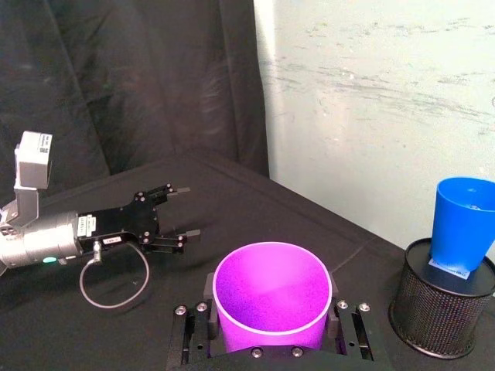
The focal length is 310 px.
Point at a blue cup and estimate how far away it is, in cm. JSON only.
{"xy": [463, 224], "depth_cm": 27.4}
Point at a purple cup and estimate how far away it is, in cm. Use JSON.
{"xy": [271, 297], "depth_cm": 16.9}
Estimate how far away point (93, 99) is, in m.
0.724
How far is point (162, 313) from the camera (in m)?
0.407
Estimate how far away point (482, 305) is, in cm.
28.7
